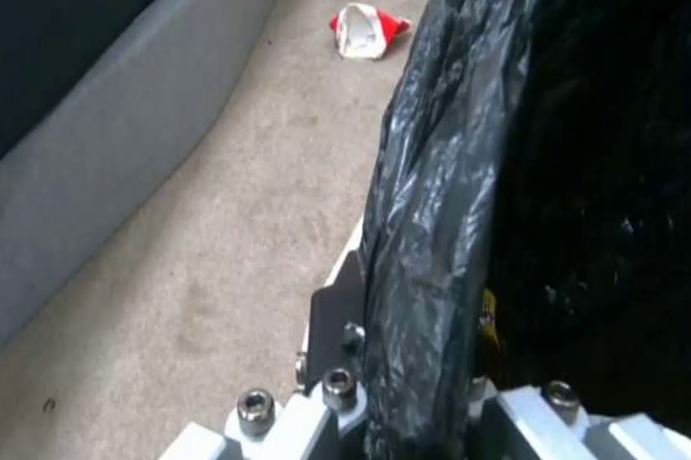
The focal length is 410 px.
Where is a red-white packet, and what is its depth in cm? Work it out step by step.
Pixel: (364, 29)
Opposite edges: (331, 20), (391, 45)
Apparent span = sqrt((391 - 331)^2 + (45 - 20)^2) = 65 px
Physical span: about 12.1 cm
Distance from the camera = focal length * physical span / apparent span = 410 * 12.1 / 65 = 76.3 cm
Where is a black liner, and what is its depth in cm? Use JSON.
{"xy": [440, 233], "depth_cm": 9.3}
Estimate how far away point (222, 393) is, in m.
0.48
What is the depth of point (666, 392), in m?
0.19
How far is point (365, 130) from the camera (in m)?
0.67
